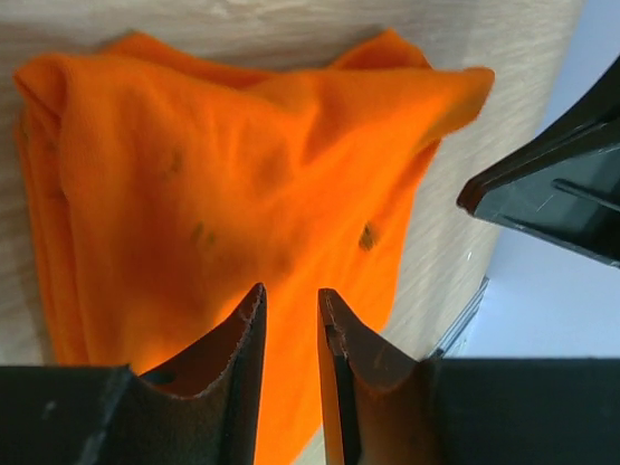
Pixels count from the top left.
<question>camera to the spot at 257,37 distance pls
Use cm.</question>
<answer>15.0 cm</answer>
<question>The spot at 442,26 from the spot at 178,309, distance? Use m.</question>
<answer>0.226 m</answer>
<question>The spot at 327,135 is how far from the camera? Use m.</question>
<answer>0.150 m</answer>
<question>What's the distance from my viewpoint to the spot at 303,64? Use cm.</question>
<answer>17.4 cm</answer>
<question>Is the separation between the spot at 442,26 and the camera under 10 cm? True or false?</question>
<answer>false</answer>
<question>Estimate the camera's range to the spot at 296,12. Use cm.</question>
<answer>16.0 cm</answer>
